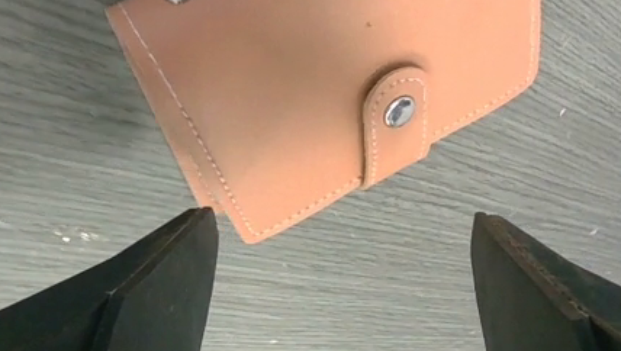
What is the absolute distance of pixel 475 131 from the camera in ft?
0.722

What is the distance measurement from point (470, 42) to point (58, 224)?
0.396 feet

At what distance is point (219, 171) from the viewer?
15.7 centimetres

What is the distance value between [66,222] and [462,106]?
11.5cm

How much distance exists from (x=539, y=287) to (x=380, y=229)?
13.3cm

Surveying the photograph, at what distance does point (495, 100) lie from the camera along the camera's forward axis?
19.0cm

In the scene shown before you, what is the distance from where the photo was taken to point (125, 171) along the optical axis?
16.9 cm

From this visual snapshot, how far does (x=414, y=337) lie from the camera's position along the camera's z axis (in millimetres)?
284

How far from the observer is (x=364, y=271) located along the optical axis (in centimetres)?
23.9

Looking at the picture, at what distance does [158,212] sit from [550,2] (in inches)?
5.52

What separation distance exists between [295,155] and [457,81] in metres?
0.052

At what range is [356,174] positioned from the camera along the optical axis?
180mm

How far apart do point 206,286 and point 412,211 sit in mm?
106

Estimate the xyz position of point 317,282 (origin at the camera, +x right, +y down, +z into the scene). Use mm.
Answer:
(3, 39, 231)

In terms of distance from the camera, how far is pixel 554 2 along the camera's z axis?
0.655 feet

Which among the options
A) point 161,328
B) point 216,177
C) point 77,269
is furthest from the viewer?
point 77,269

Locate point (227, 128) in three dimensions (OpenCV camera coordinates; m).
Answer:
(-0.019, -0.011, 0.149)

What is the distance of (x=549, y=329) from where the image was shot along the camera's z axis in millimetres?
91

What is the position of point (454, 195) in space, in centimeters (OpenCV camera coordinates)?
(5.5, 0.7, 23.7)

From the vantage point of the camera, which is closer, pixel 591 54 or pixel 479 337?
pixel 591 54

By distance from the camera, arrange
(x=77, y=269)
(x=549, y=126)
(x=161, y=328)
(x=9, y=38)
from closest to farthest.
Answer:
(x=161, y=328) < (x=9, y=38) < (x=77, y=269) < (x=549, y=126)

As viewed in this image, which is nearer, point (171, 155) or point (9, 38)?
point (9, 38)

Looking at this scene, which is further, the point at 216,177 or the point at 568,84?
the point at 568,84
